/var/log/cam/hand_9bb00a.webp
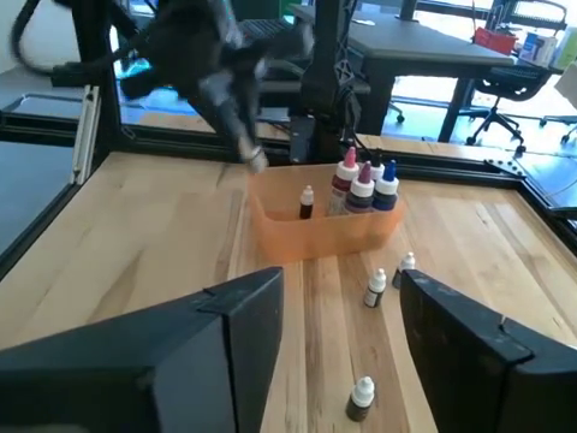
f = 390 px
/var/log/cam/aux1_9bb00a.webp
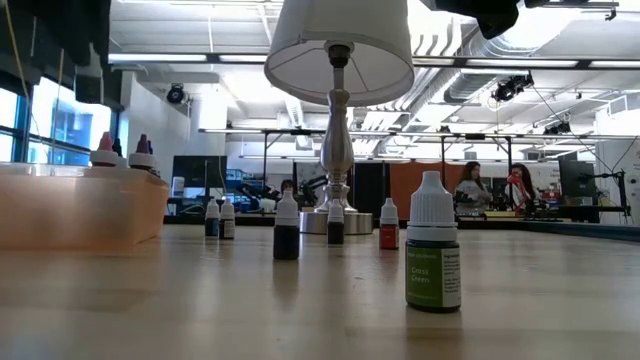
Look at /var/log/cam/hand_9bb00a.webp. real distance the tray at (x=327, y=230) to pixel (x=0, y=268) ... 35.3 cm.
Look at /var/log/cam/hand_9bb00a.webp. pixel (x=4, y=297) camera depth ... 39.5 cm.
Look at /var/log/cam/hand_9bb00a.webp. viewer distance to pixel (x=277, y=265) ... 47.4 cm.
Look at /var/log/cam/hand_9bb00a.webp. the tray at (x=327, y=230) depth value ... 46.2 cm.
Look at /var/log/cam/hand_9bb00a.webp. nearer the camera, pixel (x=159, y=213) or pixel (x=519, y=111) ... Pixel (x=159, y=213).
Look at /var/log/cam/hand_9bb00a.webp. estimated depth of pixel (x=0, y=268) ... 42.2 cm.
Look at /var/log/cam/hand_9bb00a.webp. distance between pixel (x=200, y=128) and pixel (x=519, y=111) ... 360.0 cm.
